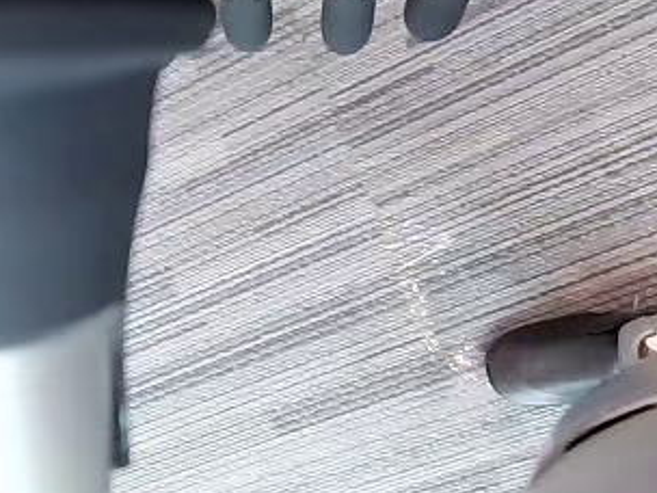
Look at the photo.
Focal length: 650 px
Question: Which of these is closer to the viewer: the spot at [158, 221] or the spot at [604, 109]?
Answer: Pretty sure it's the spot at [604, 109].

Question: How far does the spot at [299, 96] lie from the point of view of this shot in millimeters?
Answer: Approximately 652 millimeters.

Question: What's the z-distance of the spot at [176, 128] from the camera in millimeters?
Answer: The spot at [176, 128] sits about 679 millimeters away.

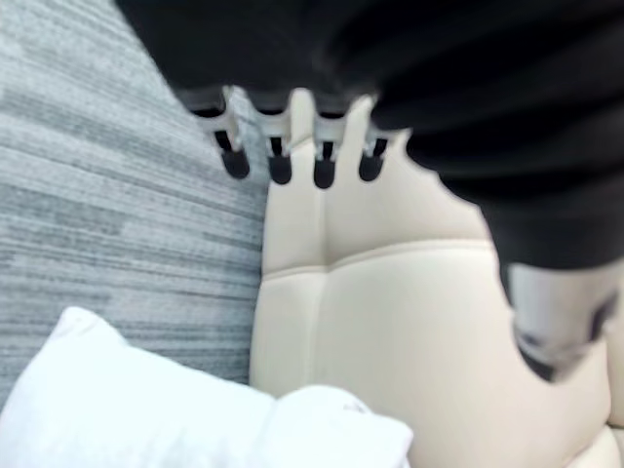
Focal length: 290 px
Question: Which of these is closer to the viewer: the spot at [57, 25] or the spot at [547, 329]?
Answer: Pretty sure it's the spot at [547, 329].

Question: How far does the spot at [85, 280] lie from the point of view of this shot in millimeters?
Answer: Approximately 349 millimeters.

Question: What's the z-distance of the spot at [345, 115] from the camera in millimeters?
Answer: The spot at [345, 115] sits about 131 millimeters away.

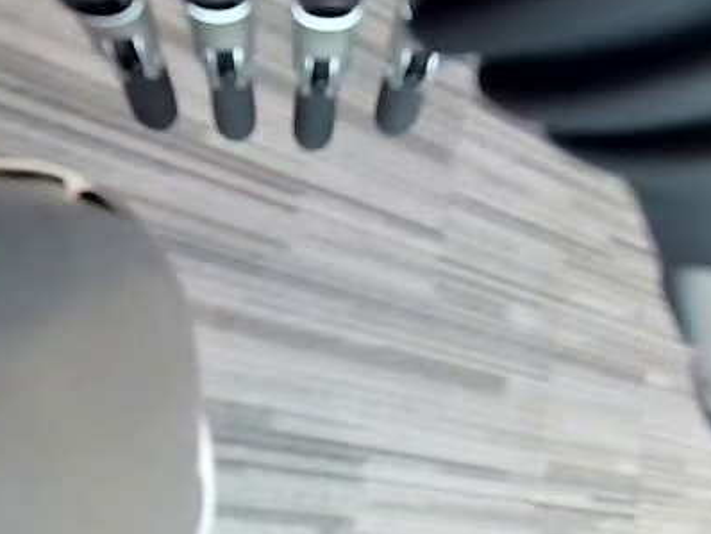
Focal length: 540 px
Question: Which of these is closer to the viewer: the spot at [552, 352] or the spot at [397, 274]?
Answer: Pretty sure it's the spot at [397, 274].

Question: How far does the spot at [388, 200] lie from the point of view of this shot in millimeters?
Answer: Approximately 758 millimeters.

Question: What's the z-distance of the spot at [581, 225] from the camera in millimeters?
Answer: The spot at [581, 225] sits about 935 millimeters away.

